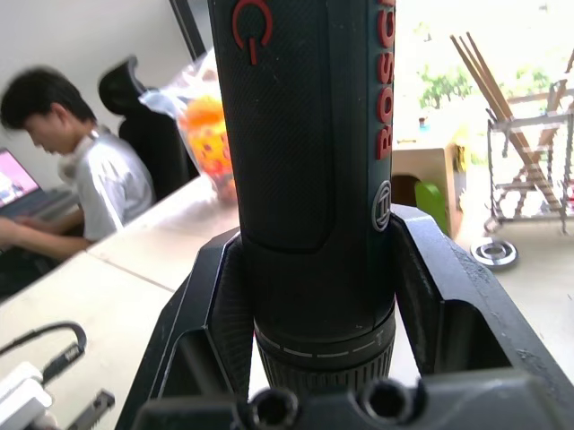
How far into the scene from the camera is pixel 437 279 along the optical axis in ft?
0.201

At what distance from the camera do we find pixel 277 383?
0.303 feet

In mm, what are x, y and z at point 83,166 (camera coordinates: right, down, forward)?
(-531, -119, 906)

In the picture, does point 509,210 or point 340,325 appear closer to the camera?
point 340,325

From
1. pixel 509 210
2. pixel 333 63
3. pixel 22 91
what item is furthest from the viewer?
pixel 22 91

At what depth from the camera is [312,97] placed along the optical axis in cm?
6.0

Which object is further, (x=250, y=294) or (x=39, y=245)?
(x=39, y=245)

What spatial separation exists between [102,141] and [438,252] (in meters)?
1.069

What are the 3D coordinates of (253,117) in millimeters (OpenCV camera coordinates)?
(-6, -17, 65)

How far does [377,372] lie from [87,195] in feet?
3.252

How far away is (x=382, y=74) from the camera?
0.062 meters

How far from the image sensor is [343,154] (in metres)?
0.064

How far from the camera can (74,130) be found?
969mm

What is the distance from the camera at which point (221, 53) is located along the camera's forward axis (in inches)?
2.53

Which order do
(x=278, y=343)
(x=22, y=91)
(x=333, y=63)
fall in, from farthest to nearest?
(x=22, y=91), (x=278, y=343), (x=333, y=63)

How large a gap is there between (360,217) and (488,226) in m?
0.382

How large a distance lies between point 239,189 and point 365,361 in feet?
0.164

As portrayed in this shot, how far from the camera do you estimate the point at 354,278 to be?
7.4cm

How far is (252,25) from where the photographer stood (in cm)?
5.9

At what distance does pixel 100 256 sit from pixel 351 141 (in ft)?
2.209

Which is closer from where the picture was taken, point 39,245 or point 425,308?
point 425,308

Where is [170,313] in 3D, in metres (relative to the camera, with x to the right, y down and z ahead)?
(-0.022, 0.019, 0.066)
